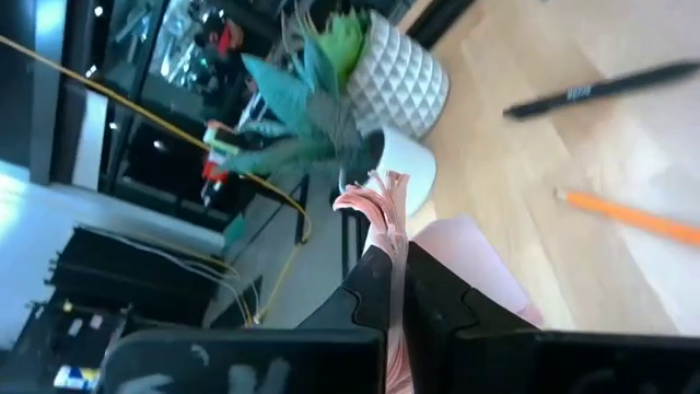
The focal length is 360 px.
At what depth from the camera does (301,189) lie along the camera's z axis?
3.39 meters

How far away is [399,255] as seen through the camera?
0.310 feet

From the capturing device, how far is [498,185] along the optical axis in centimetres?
33.0

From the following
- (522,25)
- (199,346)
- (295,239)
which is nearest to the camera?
(199,346)

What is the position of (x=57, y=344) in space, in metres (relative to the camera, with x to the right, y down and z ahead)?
(-1.943, 0.944, 2.303)

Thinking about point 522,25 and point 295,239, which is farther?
point 295,239

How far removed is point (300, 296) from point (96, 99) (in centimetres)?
278.5

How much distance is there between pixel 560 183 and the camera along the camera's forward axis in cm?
27.8

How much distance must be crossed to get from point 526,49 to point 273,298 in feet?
9.48

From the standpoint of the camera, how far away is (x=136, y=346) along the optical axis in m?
0.04

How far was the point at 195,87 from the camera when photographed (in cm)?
341.1

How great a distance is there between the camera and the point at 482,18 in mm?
454

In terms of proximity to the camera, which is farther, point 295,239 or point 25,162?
point 25,162

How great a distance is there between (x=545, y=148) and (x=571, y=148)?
0.078 ft

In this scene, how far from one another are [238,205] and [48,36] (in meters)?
2.48

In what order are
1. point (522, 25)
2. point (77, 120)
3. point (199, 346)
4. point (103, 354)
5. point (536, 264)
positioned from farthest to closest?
1. point (77, 120)
2. point (103, 354)
3. point (522, 25)
4. point (536, 264)
5. point (199, 346)

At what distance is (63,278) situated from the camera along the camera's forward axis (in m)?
3.58

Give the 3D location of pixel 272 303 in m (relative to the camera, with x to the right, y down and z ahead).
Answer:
(-0.664, 0.853, 2.925)

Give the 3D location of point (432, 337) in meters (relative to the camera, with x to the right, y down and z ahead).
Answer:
(0.015, 0.026, 0.068)

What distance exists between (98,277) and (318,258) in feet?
8.97

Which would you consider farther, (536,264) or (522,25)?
(522,25)

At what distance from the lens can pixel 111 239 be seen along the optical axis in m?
3.96

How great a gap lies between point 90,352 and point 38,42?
247.2cm
